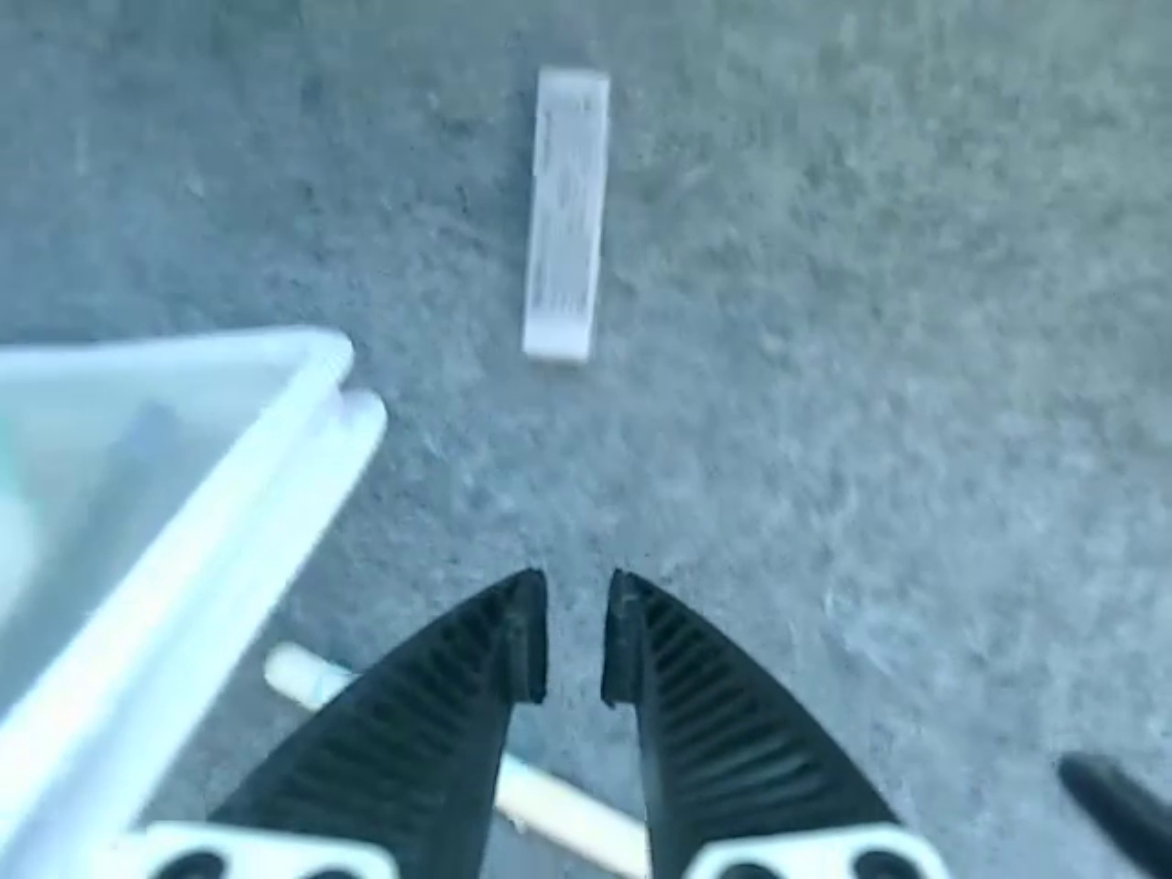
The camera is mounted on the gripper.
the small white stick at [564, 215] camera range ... 20 cm
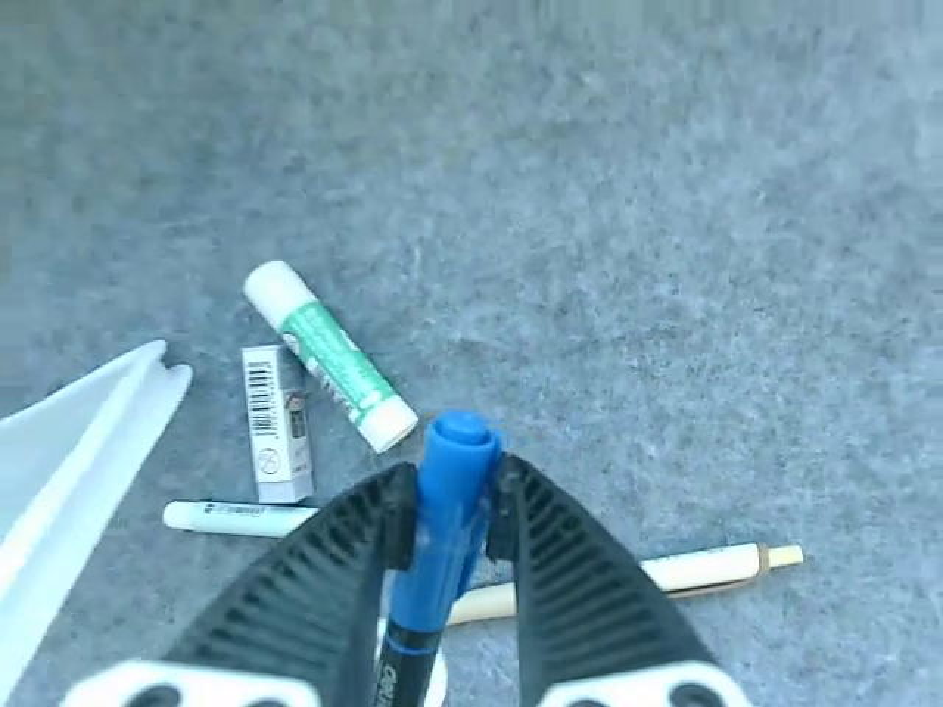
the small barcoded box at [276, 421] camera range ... 25 cm
